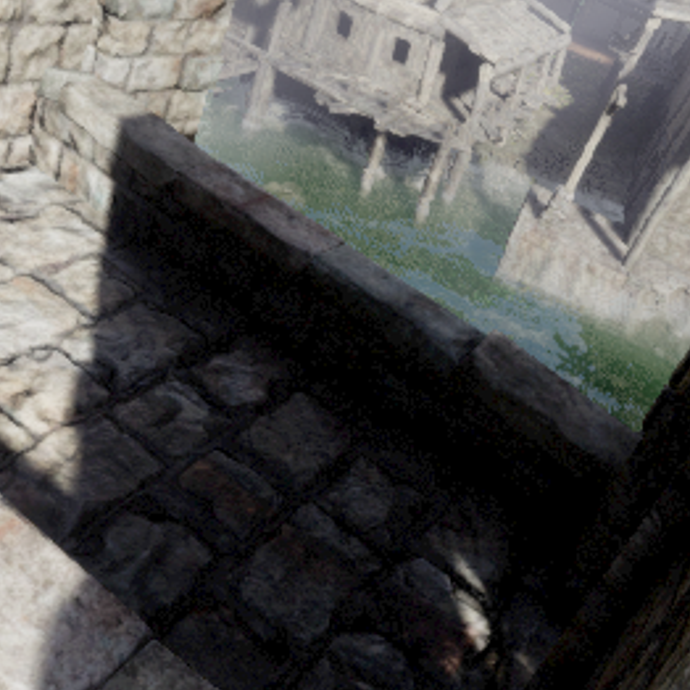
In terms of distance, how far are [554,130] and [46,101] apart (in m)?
31.2

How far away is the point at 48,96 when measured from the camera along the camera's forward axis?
6470 mm

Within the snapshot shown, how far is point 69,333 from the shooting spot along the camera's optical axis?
543cm

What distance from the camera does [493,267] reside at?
25.7 m

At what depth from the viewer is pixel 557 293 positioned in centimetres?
2557

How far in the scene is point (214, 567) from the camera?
4.43 metres

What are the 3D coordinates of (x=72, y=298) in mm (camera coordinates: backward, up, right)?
(-5698, 342, -1794)

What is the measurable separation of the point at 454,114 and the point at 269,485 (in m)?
26.2

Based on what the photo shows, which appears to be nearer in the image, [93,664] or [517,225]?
[93,664]

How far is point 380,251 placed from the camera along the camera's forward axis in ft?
80.7

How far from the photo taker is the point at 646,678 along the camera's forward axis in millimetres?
1711

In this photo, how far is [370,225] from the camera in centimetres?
2575

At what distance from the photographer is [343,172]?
28.1m

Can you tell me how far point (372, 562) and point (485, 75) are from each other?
25.2 metres

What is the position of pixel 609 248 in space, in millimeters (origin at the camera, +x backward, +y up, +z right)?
(-26045, 3145, 8409)

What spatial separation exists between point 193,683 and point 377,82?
27898 mm

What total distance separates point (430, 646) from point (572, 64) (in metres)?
43.4

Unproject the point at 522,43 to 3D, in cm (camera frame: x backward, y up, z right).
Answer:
(-2987, 1130, 664)

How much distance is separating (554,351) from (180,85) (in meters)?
17.2
